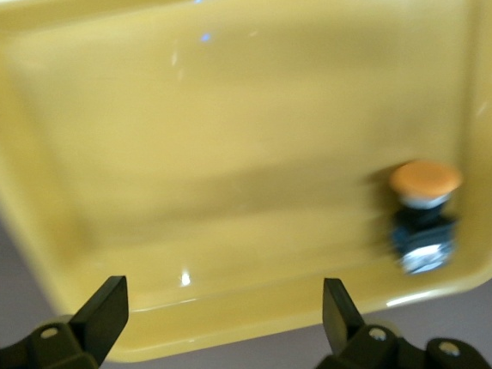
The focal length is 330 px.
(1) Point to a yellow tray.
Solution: column 190, row 128
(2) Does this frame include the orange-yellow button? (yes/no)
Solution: Yes
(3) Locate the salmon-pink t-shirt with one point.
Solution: Not in frame
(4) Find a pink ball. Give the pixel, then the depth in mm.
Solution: Not found
